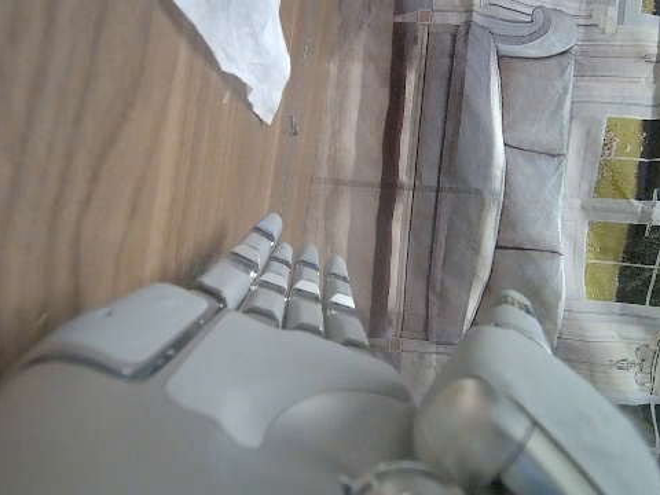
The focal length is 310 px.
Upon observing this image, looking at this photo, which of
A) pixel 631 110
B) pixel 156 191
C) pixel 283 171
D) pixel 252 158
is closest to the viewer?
pixel 156 191

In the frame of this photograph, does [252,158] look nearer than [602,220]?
Yes

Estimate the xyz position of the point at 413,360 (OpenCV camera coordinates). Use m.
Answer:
(0.175, 0.220, 0.632)

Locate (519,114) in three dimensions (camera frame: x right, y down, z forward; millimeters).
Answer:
(380, -246, 619)

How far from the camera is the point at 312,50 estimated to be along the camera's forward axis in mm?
434

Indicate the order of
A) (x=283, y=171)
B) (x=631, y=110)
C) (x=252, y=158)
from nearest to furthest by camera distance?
(x=252, y=158), (x=283, y=171), (x=631, y=110)

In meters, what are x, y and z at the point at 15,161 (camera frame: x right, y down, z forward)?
(-0.070, -0.018, 0.069)

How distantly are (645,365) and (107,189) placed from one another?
0.93 metres

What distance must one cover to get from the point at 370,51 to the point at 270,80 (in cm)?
50.0

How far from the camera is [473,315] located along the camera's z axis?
625 millimetres

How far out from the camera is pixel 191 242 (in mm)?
158

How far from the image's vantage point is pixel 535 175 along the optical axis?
0.62 metres

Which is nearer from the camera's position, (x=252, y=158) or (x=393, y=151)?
(x=252, y=158)

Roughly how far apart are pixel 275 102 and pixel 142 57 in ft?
0.49

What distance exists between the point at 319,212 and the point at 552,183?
479mm

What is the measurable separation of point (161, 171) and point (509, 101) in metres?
0.69

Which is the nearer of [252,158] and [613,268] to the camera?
[252,158]

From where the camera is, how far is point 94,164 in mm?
90

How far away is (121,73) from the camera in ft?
0.32

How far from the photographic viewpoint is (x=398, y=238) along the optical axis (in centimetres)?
63.1

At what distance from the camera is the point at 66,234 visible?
84mm

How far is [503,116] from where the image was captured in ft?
2.01

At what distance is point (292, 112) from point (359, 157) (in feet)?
0.99
